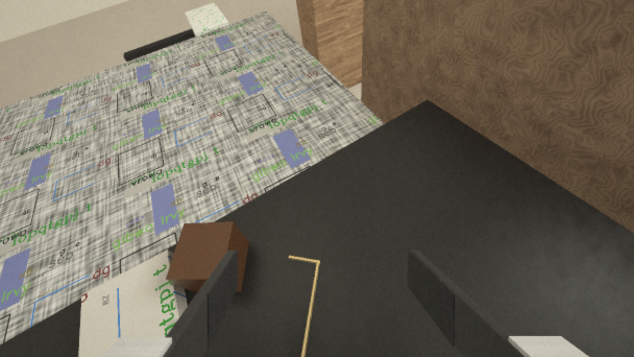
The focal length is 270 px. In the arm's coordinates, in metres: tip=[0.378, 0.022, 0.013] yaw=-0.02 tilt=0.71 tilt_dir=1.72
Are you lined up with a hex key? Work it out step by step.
Hex key: pixel (310, 308)
Spot straight below the gripper: (334, 304)
Gap right in the picture ≈ -0.019 m
Gap up in the picture ≈ -0.002 m
Picture right, in the arm's axes = (cos(yaw), sin(yaw)) = (cos(-0.02), sin(-0.02)) = (1.000, -0.020)
Picture up, in the arm's axes = (-sin(yaw), cos(yaw)) = (0.020, 1.000)
Move = gap right × picture right + gap up × picture up = -0.019 × (1.000, -0.020) + (-0.002) × (0.020, 1.000) = (-0.019, -0.002) m
Target = tip + move = (0.378, 0.022) + (-0.019, -0.002) = (0.359, 0.020) m
Length of the move = √((-0.019)² + (-0.002)²) = 0.019 m
Lined up (within 0.02 m)? 0.019 < 0.02, so yes
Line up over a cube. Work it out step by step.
Cube: pixel (205, 253)
Spot straight below the gripper: (334, 304)
Gap right in the picture ≈ -0.097 m
Gap up in the picture ≈ 0.031 m
Picture right, in the arm's axes = (cos(yaw), sin(yaw)) = (cos(-0.02), sin(-0.02)) = (1.000, -0.020)
Picture up, in the arm's axes = (-sin(yaw), cos(yaw)) = (0.020, 1.000)
Move = gap right × picture right + gap up × picture up = -0.097 × (1.000, -0.020) + 0.031 × (0.020, 1.000) = (-0.096, 0.033) m
Target = tip + move = (0.378, 0.022) + (-0.096, 0.033) = (0.282, 0.055) m
Length of the move = √((-0.096)² + 0.033²) = 0.102 m
Already lined up (within 0.02 m)? 0.102 ≥ 0.02, so no
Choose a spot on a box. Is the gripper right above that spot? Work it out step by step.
Box: pixel (129, 309)
Spot straight below the gripper: (334, 304)
Gap right in the picture ≈ -0.164 m
Gap up in the picture ≈ -0.002 m
Picture right, in the arm's axes = (cos(yaw), sin(yaw)) = (cos(-0.02), sin(-0.02)) = (1.000, -0.020)
Picture up, in the arm's axes = (-sin(yaw), cos(yaw)) = (0.020, 1.000)
Move = gap right × picture right + gap up × picture up = -0.164 × (1.000, -0.020) + (-0.002) × (0.020, 1.000) = (-0.164, 0.001) m
Target = tip + move = (0.378, 0.022) + (-0.164, 0.001) = (0.214, 0.023) m
Length of the move = √((-0.164)² + 0.001²) = 0.164 m
Lined up (within 0.02 m)? 0.164 ≥ 0.02, so no
